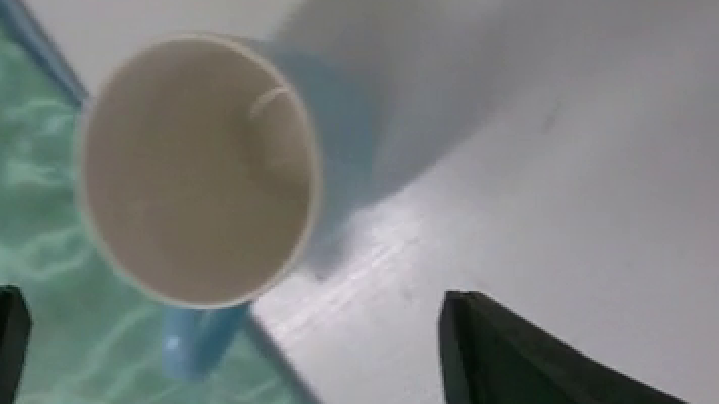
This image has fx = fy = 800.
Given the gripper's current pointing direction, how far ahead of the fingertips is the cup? Approximately 14.0 cm
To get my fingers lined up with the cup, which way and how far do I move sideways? Left 1.0 cm
